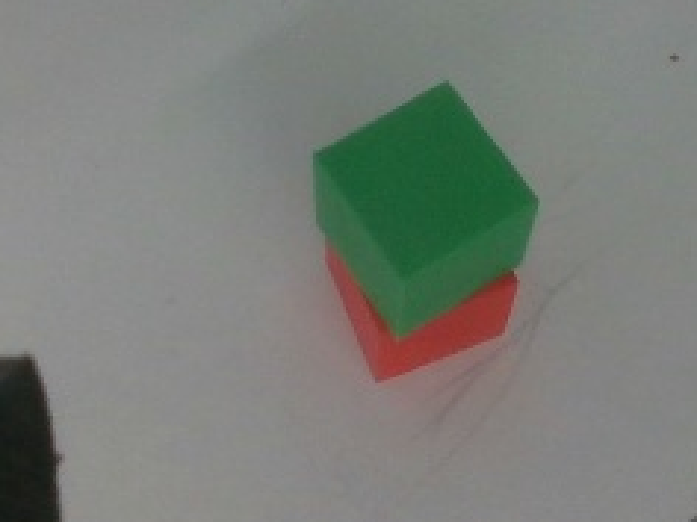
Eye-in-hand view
Looking at the picture, what's the actual width of the green cube near (420,193)? Answer: Approx. 64 millimetres
Checking: how far is the green cube near (420,193) from my camera right now? Answer: Approx. 408 millimetres
